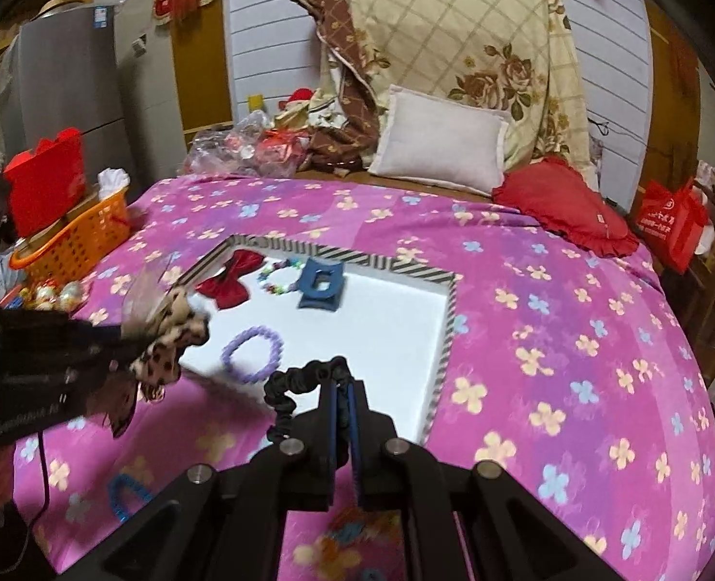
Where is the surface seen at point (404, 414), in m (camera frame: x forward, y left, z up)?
(0.239, -0.042, -0.107)

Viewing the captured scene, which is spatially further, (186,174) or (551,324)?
(186,174)

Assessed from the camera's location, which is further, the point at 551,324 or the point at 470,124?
the point at 470,124

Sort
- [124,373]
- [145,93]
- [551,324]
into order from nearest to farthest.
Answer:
[124,373] → [551,324] → [145,93]

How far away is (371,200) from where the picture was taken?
1.913ft

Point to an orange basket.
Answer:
(79,242)

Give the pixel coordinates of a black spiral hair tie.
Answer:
(297, 382)

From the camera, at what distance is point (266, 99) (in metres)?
1.01

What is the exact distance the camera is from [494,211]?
571mm

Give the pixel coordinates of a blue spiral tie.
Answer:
[127, 493]

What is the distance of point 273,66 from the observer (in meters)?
0.92

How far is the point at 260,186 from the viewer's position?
0.70 metres

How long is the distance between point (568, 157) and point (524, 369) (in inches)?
33.76

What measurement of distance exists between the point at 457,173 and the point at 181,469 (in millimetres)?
883

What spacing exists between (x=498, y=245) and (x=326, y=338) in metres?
0.35

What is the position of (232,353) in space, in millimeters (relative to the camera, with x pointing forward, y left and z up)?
(286, 131, -65)

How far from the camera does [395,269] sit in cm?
36.6

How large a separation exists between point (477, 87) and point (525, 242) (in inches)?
25.47

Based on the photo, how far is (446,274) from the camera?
0.34 metres

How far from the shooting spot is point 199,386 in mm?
247
